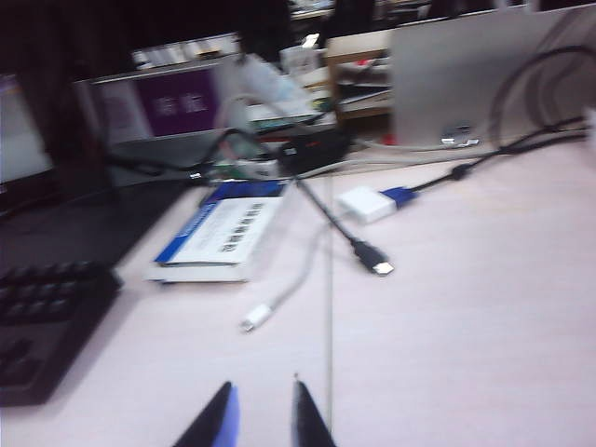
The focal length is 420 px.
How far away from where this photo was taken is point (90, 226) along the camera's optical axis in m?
0.536

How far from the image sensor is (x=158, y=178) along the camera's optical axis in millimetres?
636

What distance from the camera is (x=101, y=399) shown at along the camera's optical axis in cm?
30.2

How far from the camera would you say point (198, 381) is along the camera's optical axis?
0.302m

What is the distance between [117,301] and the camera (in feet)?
1.323

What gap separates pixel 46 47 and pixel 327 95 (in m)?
0.377

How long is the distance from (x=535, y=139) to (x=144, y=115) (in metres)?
0.526

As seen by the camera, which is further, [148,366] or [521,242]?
[521,242]

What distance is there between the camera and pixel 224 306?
14.52 inches

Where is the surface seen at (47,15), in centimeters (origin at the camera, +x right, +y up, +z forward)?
(-31.2, 25.3, 51.0)

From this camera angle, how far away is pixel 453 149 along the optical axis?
1.897 feet

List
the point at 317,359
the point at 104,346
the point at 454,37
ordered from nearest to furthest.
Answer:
1. the point at 317,359
2. the point at 104,346
3. the point at 454,37

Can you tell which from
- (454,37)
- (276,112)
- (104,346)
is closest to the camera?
(104,346)

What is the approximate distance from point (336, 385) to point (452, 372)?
2.94 inches

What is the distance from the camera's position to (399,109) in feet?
1.894

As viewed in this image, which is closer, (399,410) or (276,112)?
(399,410)

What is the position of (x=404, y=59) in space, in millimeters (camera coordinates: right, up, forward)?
(125, 210, 539)

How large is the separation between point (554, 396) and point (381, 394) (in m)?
0.100

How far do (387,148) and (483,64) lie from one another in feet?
0.525

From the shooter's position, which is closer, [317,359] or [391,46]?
[317,359]

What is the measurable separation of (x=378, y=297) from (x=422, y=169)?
0.844ft

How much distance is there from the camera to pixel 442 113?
0.570 metres

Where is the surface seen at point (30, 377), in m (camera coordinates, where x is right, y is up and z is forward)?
(-0.195, -0.108, 0.299)
